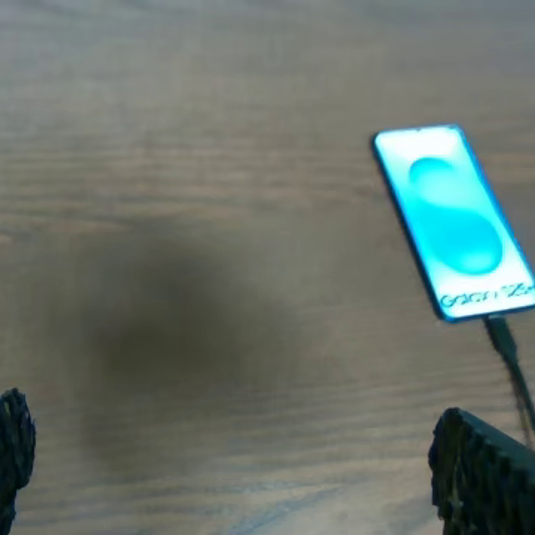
[request] Is the phone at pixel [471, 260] leftward or rightward of the gripper?
[reply] right
[request] What forward distance along the gripper's axis separates the fingertips from the phone, in mm? Digits only.
[reply] 228
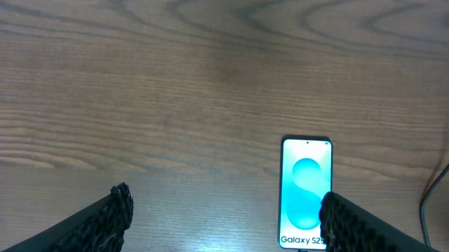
[request] Is the phone leftward or rightward of the gripper?
[reply] right
[request] What forward distance along the gripper's axis separates the fingertips from the phone, in mm? Digits only.
[reply] 212
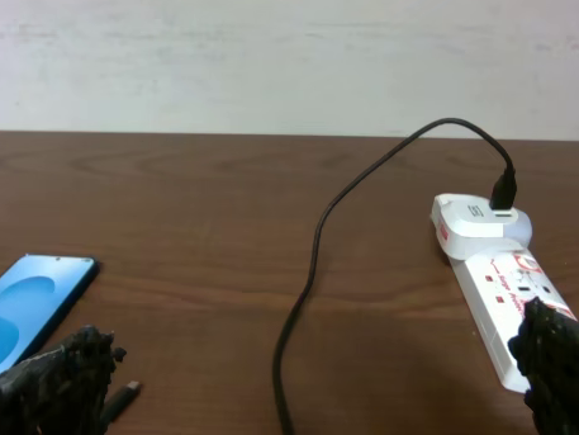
[request] Is the phone leftward or rightward of the gripper?
[reply] left
[request] What forward distance along the gripper's axis separates the fingertips from the phone, in mm? Digits only.
[reply] 156
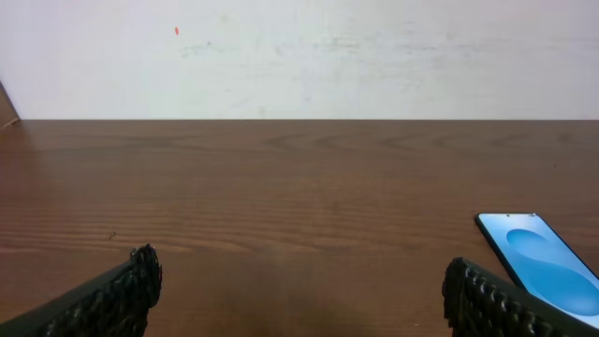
[request] Is the phone leftward or rightward of the gripper?
[reply] right
[request] What forward distance along the gripper's axis separates the fingertips from the phone, in mm? Digits only.
[reply] 147
